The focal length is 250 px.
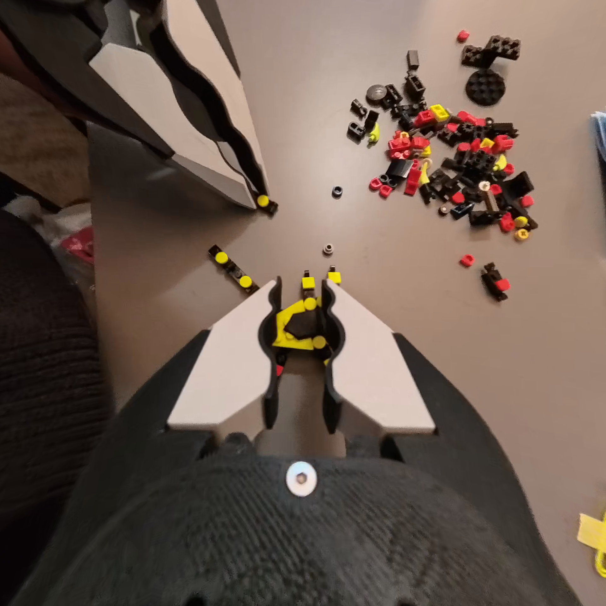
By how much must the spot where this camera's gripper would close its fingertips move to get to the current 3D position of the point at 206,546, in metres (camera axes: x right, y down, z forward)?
(-0.016, 0.054, -0.111)

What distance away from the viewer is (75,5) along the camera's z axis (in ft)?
0.309

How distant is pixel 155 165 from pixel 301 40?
167mm

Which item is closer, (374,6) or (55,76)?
(55,76)

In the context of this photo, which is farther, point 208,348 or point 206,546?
point 208,348

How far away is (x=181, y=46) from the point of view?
0.397ft

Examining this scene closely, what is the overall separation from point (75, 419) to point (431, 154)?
29.0 cm

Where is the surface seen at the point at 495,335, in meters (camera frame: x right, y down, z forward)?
(0.135, 0.023, 0.179)

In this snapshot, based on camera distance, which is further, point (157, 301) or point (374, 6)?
point (374, 6)

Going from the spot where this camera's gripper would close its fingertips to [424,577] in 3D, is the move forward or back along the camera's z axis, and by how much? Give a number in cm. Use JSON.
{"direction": "back", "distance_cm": 11.4}

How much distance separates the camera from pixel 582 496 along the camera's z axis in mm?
162

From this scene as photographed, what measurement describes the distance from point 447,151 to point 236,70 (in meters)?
0.166

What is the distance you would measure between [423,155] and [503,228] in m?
0.082

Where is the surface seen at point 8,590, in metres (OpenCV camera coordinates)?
(-0.125, 0.122, 0.108)

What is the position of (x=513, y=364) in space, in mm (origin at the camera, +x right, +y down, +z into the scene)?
(146, 42, 176)

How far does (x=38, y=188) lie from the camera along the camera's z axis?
936 millimetres

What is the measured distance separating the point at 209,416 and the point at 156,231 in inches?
6.51

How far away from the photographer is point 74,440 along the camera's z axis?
0.124m

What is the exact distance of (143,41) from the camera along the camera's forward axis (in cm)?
13.1

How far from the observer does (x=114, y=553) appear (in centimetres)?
4.1

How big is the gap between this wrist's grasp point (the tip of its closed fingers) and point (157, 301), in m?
0.103

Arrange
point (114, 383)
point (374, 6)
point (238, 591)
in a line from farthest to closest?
point (374, 6)
point (114, 383)
point (238, 591)

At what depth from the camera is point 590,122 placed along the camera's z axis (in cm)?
21.3

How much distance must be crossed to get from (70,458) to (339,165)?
24.2cm

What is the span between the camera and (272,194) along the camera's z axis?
192 mm

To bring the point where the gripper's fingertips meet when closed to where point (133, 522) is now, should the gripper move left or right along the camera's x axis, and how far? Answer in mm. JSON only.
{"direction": "left", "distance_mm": 29}

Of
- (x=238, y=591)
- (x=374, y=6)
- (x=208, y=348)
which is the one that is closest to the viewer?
(x=238, y=591)
